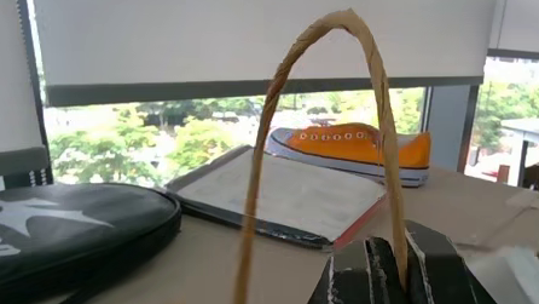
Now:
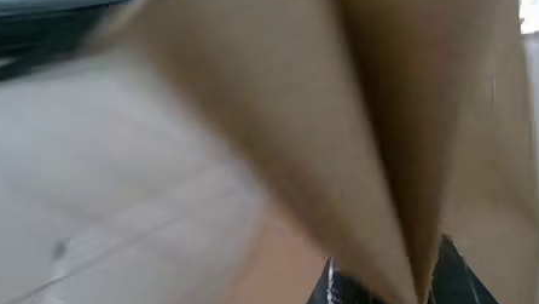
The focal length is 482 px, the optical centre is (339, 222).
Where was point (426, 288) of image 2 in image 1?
on the gripper
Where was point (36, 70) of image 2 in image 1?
out of view
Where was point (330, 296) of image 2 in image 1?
on the gripper
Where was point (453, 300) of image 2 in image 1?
on the gripper
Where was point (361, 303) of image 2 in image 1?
on the gripper
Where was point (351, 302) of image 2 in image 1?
on the gripper
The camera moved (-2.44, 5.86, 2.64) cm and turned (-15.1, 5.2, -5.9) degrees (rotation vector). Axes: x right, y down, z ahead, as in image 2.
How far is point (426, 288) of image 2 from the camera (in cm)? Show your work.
Same point in image 1: it moves with the camera, so can't triangulate
Depth ≈ 6.9 cm
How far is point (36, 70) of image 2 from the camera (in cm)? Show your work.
Same point in image 1: out of view, so can't triangulate
Depth ≈ 36.6 cm
